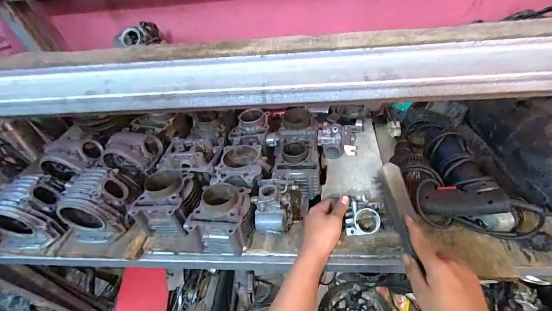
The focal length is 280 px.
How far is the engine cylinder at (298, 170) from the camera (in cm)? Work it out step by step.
Edge pixels: (305, 138), (305, 198)
Real size ~ 13.8 cm
Size in pixels = 198 - 138 = 60 px
Distance from the camera = focal length * real size / size in pixels = 280 * 13.8 / 60 = 64.4 cm
